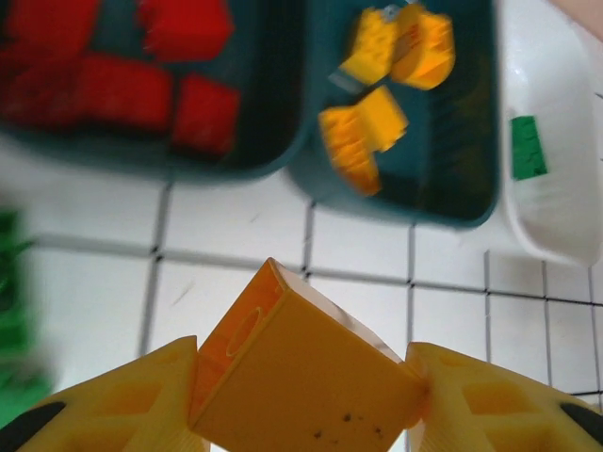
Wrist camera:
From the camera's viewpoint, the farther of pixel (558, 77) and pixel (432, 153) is pixel (558, 77).
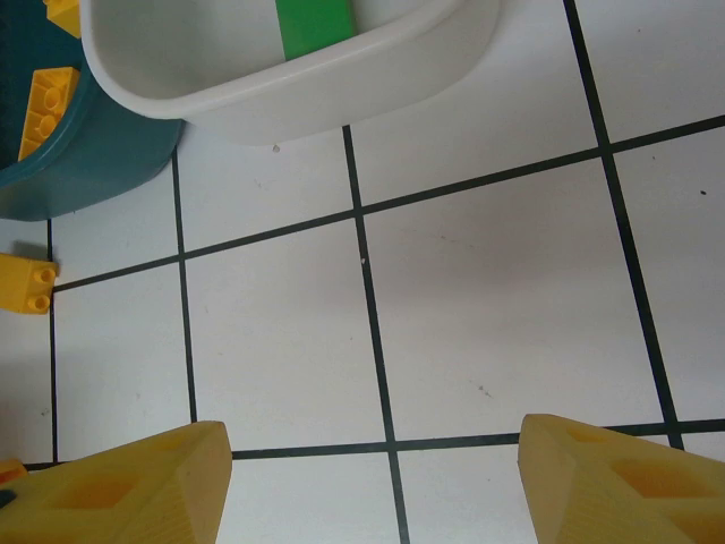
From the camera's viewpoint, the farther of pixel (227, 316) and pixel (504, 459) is pixel (227, 316).
